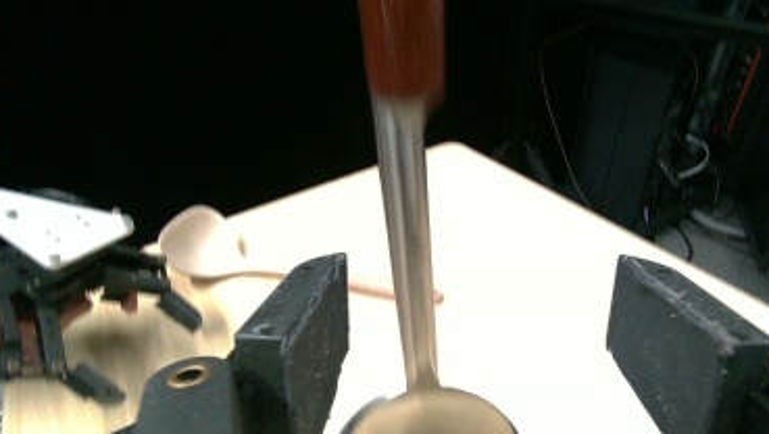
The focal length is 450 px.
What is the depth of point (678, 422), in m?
0.078
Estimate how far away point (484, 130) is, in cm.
153.1
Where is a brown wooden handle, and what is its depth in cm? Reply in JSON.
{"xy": [403, 23], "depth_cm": 13.4}
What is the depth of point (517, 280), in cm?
46.9
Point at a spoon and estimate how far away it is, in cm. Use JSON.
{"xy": [201, 245], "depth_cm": 47.6}
